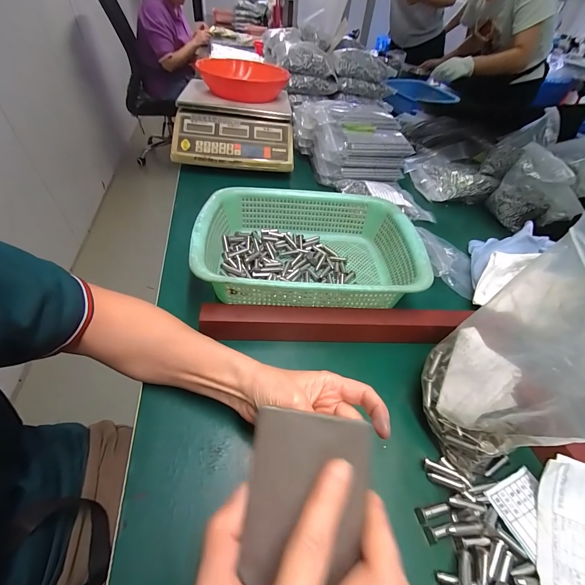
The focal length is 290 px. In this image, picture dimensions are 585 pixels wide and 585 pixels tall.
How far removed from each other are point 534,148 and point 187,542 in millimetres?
824

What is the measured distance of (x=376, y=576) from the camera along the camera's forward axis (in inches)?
5.20

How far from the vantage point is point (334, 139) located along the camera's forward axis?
610mm

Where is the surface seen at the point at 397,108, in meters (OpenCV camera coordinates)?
(0.361, -0.635, 0.992)

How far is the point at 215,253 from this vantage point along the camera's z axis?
444 mm

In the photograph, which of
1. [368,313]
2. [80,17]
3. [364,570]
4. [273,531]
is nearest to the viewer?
[364,570]

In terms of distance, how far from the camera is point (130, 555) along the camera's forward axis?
21.2 centimetres

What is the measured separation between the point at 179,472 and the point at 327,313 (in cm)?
21.4

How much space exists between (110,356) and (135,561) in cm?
16.8

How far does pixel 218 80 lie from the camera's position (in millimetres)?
595

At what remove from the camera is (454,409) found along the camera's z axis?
0.263 meters

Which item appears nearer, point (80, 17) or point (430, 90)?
point (430, 90)

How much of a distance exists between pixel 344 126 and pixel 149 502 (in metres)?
0.703

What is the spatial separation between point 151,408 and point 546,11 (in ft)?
5.341

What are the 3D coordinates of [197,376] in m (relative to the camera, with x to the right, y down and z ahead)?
(-0.089, 0.079, 0.270)

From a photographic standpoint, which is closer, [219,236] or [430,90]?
[219,236]

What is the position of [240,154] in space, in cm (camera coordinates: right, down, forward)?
(-11.0, -29.2, 60.8)

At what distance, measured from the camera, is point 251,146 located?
2.019ft

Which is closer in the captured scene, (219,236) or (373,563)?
(373,563)

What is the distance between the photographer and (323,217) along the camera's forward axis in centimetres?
48.6

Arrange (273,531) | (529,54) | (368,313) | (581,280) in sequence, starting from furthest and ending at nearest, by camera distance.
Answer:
1. (529,54)
2. (368,313)
3. (581,280)
4. (273,531)

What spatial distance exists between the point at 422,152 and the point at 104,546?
102.6 cm

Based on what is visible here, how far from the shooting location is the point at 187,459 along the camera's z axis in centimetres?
25.8
